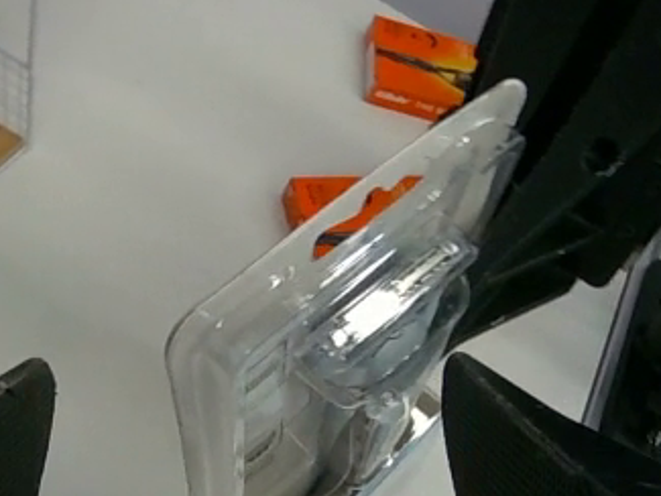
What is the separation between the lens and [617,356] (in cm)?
63.3

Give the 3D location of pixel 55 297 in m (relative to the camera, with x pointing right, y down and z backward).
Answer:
(-0.177, 0.032, -0.496)

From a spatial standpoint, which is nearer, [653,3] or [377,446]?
[653,3]

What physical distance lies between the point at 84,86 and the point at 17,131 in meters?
0.075

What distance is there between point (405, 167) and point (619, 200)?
0.093 metres

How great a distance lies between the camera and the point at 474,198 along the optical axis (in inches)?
8.01

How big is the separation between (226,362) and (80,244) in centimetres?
41.1

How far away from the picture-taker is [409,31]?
76.7cm

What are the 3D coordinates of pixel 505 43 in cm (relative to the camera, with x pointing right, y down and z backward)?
(4.5, -5.3, -21.5)

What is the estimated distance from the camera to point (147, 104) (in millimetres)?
626

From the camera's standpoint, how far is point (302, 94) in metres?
0.698

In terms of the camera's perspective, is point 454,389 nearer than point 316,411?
Yes

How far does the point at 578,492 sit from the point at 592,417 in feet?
1.774

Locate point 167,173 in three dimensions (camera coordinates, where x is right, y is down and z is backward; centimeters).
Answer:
(-12.3, -5.6, -59.1)

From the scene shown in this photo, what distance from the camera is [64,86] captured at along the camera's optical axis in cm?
60.7

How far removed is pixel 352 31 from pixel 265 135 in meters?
0.188

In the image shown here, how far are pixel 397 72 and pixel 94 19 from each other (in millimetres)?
269

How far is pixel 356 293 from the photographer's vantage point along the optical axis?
0.173 metres

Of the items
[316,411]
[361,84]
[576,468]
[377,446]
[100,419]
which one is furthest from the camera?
[361,84]

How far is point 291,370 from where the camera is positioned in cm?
17.4

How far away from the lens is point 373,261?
6.84 inches

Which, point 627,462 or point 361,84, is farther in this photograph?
point 361,84

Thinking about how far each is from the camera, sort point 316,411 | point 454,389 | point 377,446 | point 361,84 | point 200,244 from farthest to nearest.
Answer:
1. point 361,84
2. point 200,244
3. point 377,446
4. point 316,411
5. point 454,389
